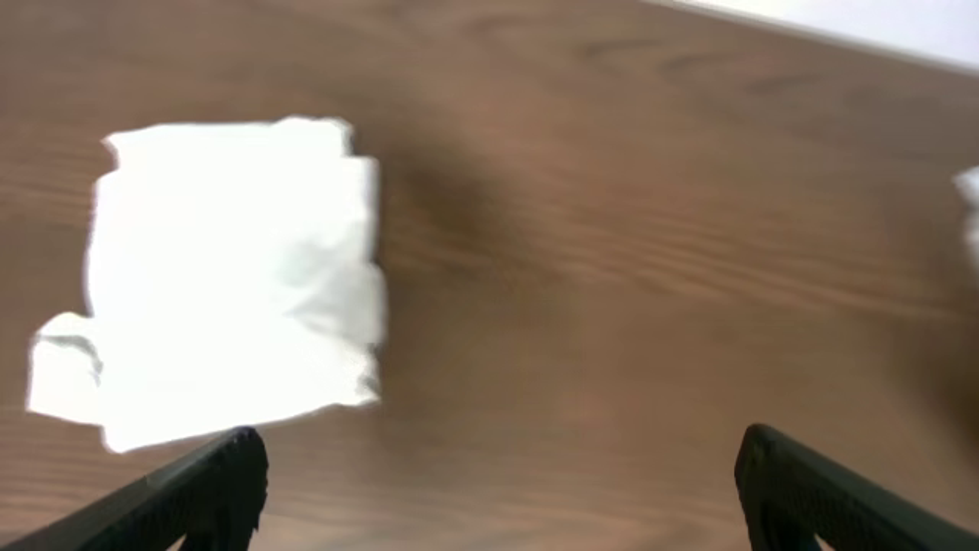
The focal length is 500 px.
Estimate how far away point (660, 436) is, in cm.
37.8
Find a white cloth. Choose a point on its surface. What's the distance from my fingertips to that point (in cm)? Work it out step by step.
Where the fingertips would meet: at (487, 451), depth ≈ 9.5 cm
White cloth: at (230, 335), depth ≈ 30.2 cm
Forward = object depth - fingertip depth = 30.2 - 9.5 = 20.7 cm
Right of the fingertips ≈ -16.0 cm
Down from the fingertips ≈ 0.3 cm
Total distance = √(forward² + right² + down²) = √(20.7² + (-16.0)² + 0.3²) = 26.2 cm
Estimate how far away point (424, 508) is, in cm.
32.9
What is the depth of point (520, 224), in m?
0.414
